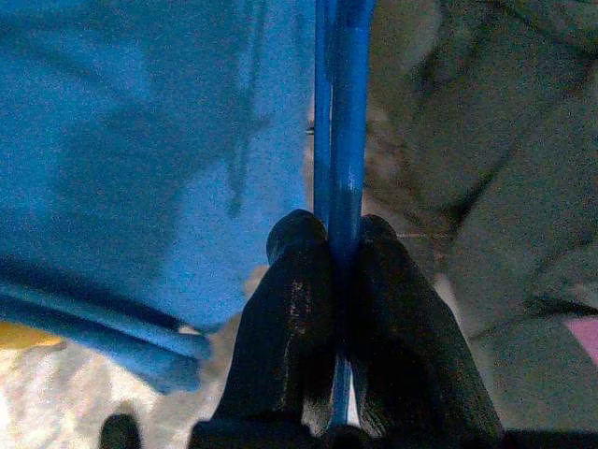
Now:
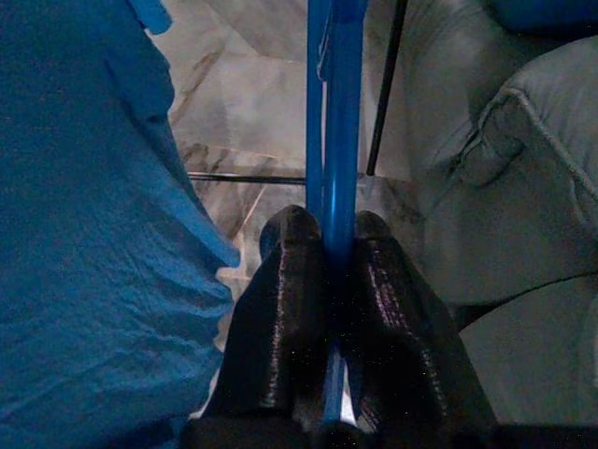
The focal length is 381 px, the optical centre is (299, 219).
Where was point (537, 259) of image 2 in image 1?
[517, 109]
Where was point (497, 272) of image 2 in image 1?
[481, 143]
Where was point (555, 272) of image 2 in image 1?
[535, 113]
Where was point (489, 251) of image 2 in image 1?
[469, 127]
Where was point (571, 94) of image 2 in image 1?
out of view
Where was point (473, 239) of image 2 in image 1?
[452, 125]
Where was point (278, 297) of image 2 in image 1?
on the gripper
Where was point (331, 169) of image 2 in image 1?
on the gripper
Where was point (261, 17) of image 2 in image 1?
out of view
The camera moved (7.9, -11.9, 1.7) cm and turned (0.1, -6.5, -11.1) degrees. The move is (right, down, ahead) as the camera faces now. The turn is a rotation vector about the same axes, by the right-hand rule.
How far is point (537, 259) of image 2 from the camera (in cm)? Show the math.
Match in image 1: (517, 109)
Lens distortion: small
Without the rotation = (517, 109) rotated by (-0.1, 6.5, 11.1) degrees = (597, 153)
Shift in y = 153 - 259 = -106 px
Pixels from centre = 153 - 219 = -66 px
Depth = (focal length * move down - pixels from centre * move ahead) / shift = (381 * (-11.9) - (-66) * 1.7) / (-106) = (-4533.9 - (-112.2)) / (-106) = -4421.7 / (-106) = 41.7 cm
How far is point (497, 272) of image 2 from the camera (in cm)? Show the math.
Match in image 1: (481, 143)
Lens distortion: small
Without the rotation = (481, 143) rotated by (-0.1, 6.5, 11.1) degrees = (549, 182)
Shift in y = 182 - 272 = -90 px
Pixels from centre = 182 - 219 = -37 px
Depth = (focal length * move down - pixels from centre * move ahead) / shift = (381 * (-11.9) - (-37) * 1.7) / (-90) = (-4533.9 - (-62.9)) / (-90) = -4471 / (-90) = 49.7 cm
